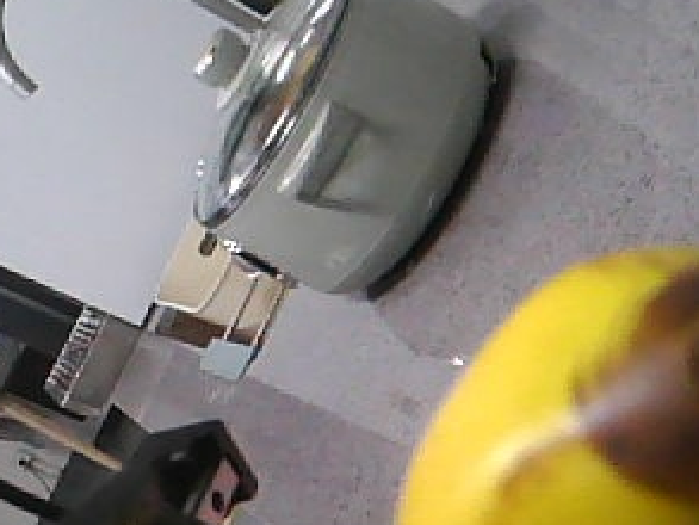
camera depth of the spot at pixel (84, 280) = 1681 mm
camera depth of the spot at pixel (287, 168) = 788 mm
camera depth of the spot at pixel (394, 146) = 796 mm
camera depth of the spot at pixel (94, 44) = 1665 mm
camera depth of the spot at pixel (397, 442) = 741 mm
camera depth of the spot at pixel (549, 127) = 758 mm
